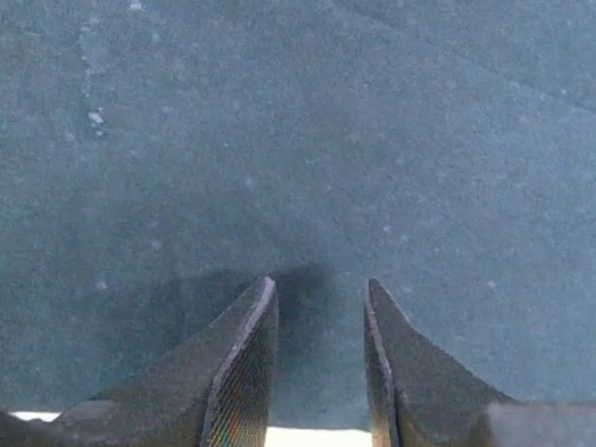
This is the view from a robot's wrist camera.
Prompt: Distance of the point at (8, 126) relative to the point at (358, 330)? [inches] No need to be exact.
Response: 4

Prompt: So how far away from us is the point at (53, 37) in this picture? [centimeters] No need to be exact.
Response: 14

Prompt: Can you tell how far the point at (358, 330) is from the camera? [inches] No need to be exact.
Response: 7

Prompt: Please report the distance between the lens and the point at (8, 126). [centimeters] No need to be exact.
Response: 14

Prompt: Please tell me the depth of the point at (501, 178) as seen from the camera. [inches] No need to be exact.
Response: 7

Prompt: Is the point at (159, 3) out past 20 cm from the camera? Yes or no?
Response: No.

